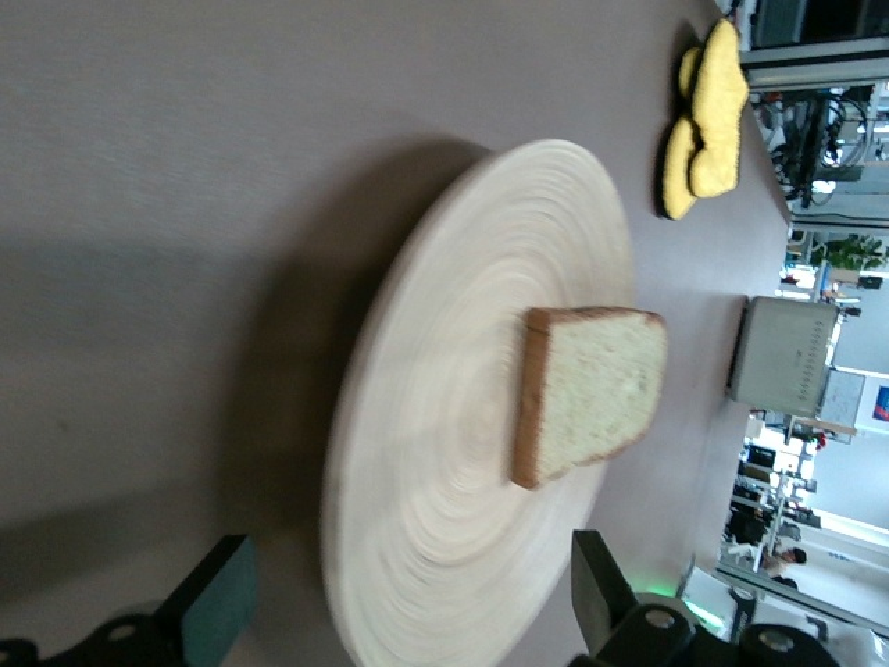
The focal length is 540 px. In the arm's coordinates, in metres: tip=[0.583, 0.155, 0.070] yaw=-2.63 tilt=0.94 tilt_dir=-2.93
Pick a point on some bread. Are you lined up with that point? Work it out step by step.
Bread: at (593, 360)
Spot straight below the gripper: (337, 502)
Offset right in the picture ~ 0.225 m
Offset up in the picture ~ -0.020 m, ignoring height (the point only appears above the landing spot because of the viewpoint)
Picture right, in the arm's axes = (cos(yaw), sin(yaw)) = (cos(-2.63), sin(-2.63)) = (-0.872, -0.490)
Picture up, in the arm's axes = (-sin(yaw), cos(yaw)) = (0.490, -0.872)
Move = offset right * picture right + offset up * picture up = 0.225 * (-0.872, -0.490) + (-0.020) * (0.490, -0.872) = (-0.206, -0.093) m
Goal = tip + move = (0.583, 0.155) + (-0.206, -0.093) = (0.377, 0.062) m
Distance to move = sqrt((-0.206)**2 + (-0.093)**2) = 0.226 m
Lined up (within 0.02 m)? 0.226 >= 0.02, so no
